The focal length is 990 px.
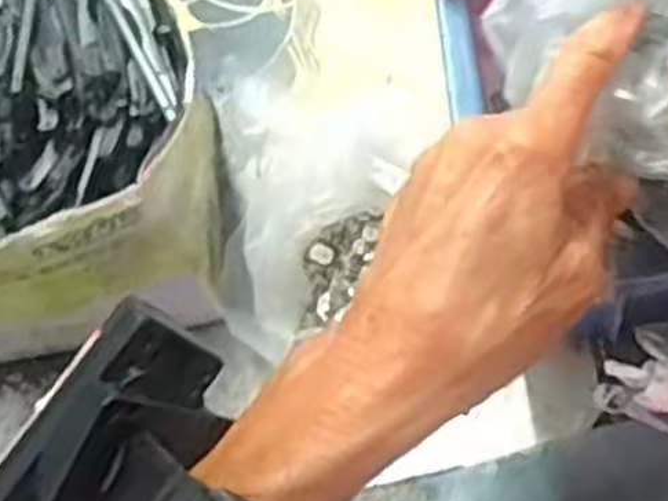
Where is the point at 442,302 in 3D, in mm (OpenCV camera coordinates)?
(29, 13, 257)

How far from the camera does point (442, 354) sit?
0.25 metres

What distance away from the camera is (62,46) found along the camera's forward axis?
1.324 ft

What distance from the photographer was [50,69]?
396 millimetres

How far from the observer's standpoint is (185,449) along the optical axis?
29.1 cm

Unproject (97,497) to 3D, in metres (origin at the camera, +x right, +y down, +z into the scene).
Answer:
(-0.057, 0.061, 0.280)

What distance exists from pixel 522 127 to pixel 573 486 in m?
0.17

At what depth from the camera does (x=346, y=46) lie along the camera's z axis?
0.53 metres

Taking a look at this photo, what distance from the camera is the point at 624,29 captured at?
286 millimetres

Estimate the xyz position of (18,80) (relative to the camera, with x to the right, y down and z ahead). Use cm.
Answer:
(-11.4, -6.5, 38.9)

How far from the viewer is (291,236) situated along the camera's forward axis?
1.326 ft

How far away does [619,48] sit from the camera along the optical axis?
11.05 inches

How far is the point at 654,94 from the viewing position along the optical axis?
0.947ft
